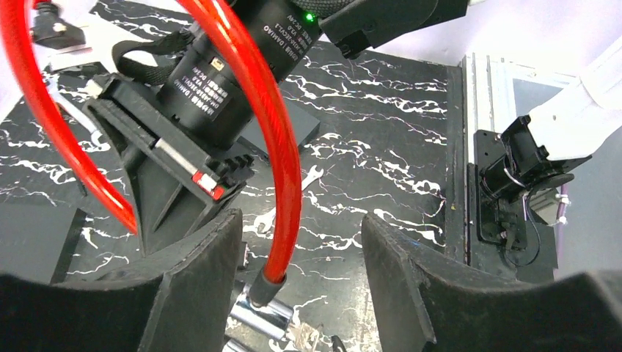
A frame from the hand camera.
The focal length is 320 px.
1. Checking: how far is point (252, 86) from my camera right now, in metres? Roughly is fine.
0.12
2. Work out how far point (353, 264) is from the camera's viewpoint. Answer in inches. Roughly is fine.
17
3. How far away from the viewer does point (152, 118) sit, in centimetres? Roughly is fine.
18
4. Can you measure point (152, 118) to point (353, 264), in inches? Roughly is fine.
13
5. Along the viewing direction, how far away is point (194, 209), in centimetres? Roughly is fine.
20
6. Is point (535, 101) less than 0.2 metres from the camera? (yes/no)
No
